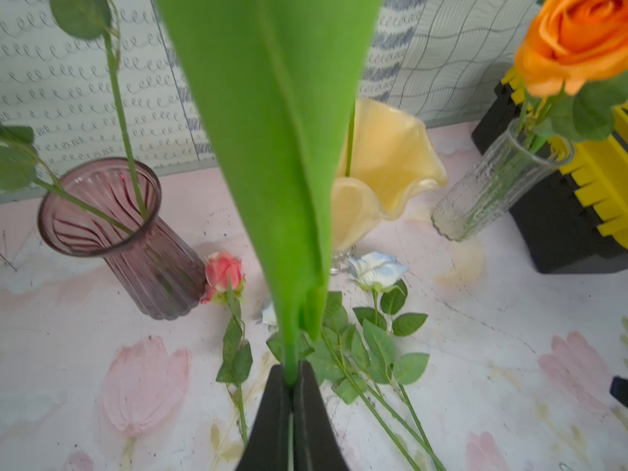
Give me the depth of the point at (42,30). I need it in centimeters. No need to be exact.
=> 29
Give me the depth of the point at (30,391). I need it in centimeters. No need to be exact.
=> 31
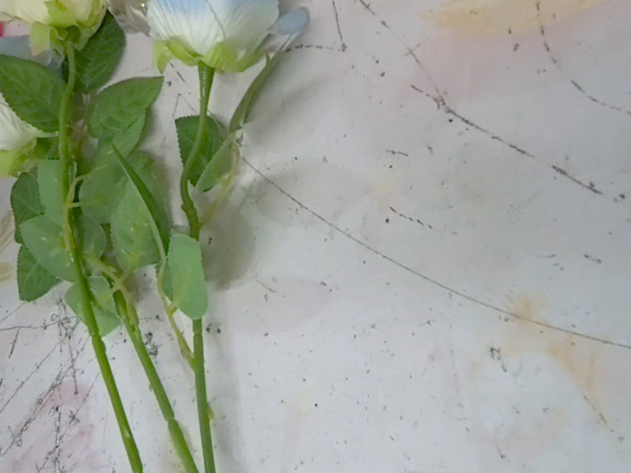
Give me the depth of the point at (400,350). I need it in centimeters. No need to be exact.
=> 24
Give me the depth of the point at (538,172). I need it in centimeters. No need to be exact.
=> 22
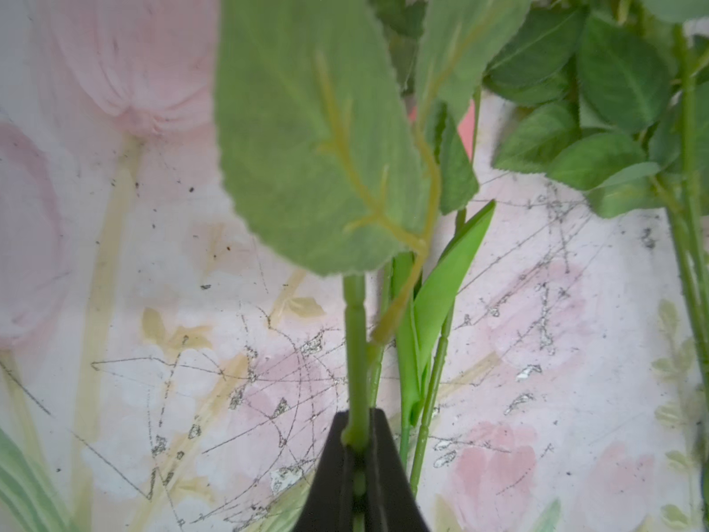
Give me the depth of the point at (672,329). I need it in centimeters. No need to be exact.
=> 20
Give me the depth of the point at (93,479). I need it in centimeters. No need to be exact.
=> 17
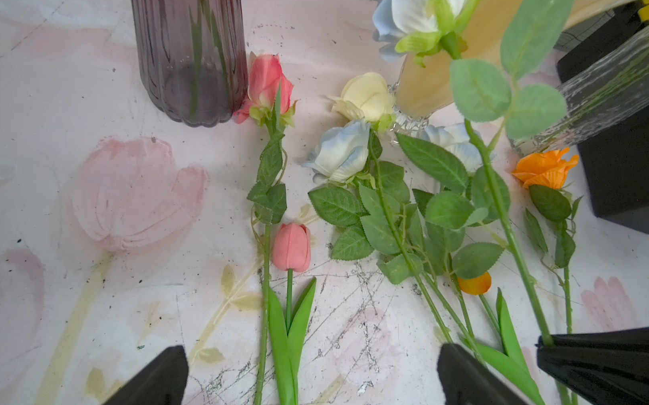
Give me the depth of the point at (331,133). I need it in centimeters. No need to be exact.
=> 28
Give me the depth of the point at (255,194). I need it in centimeters. No need to be exact.
=> 22
